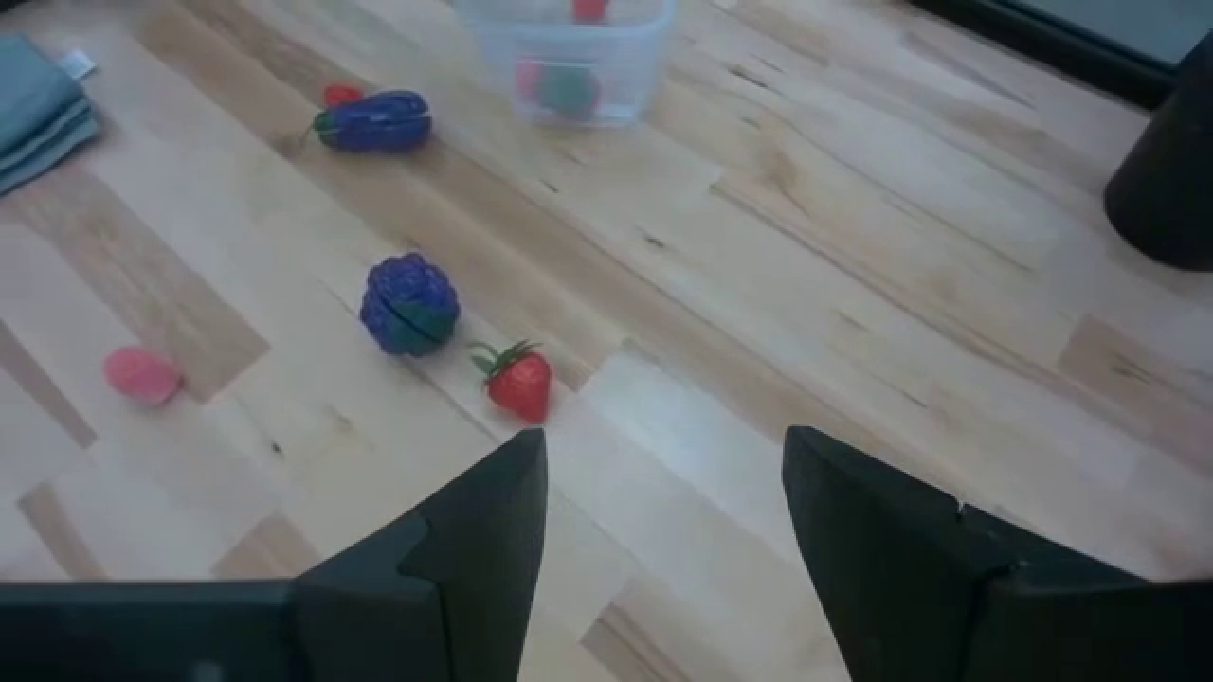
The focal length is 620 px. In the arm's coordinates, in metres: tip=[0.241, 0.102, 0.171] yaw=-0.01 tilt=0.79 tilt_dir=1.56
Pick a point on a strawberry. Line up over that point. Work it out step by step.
Strawberry: at (516, 370)
Spot straight below the gripper: (627, 563)
Error right in the image ≈ -0.055 m
Error up in the image ≈ 0.086 m
Image right, in the arm's axes = (cos(yaw), sin(yaw)) = (cos(-0.01), sin(-0.01)) = (1.000, -0.010)
Image up, in the arm's axes = (-sin(yaw), cos(yaw)) = (0.010, 1.000)
Move = error right × image right + error up × image up = -0.055 × (1.000, -0.010) + 0.086 × (0.010, 1.000) = (-0.054, 0.087) m
Goal = tip + move = (0.241, 0.102) + (-0.054, 0.087) = (0.187, 0.189) m
Distance to move = √((-0.054)² + 0.087²) = 0.102 m
Lined up before moving (within 0.02 m)? 0.102 ≥ 0.02, so no
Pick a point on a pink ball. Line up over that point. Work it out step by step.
Pink ball: at (141, 376)
Spot straight below the gripper: (627, 563)
Error right in the image ≈ -0.248 m
Error up in the image ≈ 0.086 m
Image right, in the arm's axes = (cos(yaw), sin(yaw)) = (cos(-0.01), sin(-0.01)) = (1.000, -0.010)
Image up, in the arm's axes = (-sin(yaw), cos(yaw)) = (0.010, 1.000)
Move = error right × image right + error up × image up = -0.248 × (1.000, -0.010) + 0.086 × (0.010, 1.000) = (-0.247, 0.088) m
Goal = tip + move = (0.241, 0.102) + (-0.247, 0.088) = (-0.006, 0.190) m
Distance to move = √((-0.247)² + 0.088²) = 0.262 m
Lined up before moving (within 0.02 m)? 0.262 ≥ 0.02, so no
